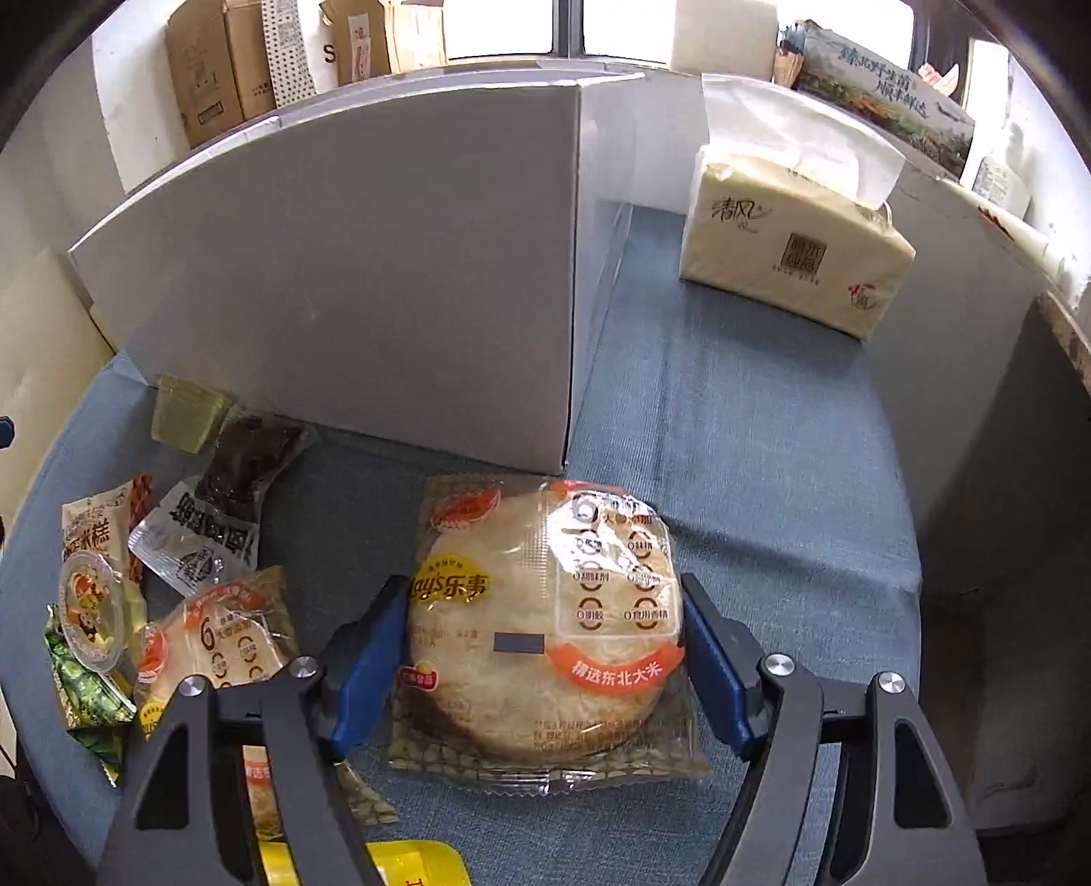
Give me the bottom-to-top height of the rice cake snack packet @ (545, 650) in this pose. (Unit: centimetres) about 2.3 centimeters
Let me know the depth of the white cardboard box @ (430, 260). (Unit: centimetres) about 8.4 centimeters
